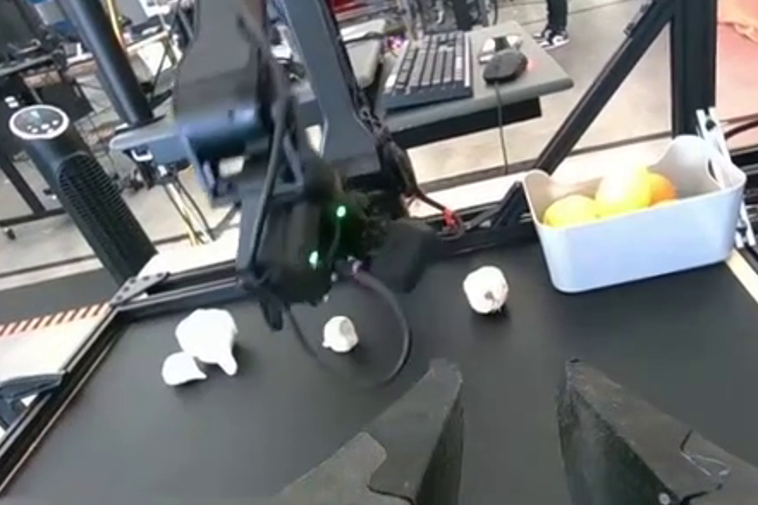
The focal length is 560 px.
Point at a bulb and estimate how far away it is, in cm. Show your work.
Location: (205, 330)
Endpoints: (179, 344), (234, 341)
Size in the image = √((234 − 179)² + (344 − 341)²) = 55 px
Real size ≈ 5.5 cm
Depth = focal length × real size ÷ size in the image = 560 × 5.5 ÷ 55 = 56.0 cm
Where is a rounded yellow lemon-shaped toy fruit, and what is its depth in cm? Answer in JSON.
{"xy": [571, 206], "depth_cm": 59.2}
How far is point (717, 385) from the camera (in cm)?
42.1
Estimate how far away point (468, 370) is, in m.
0.497
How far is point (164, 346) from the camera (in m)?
0.642
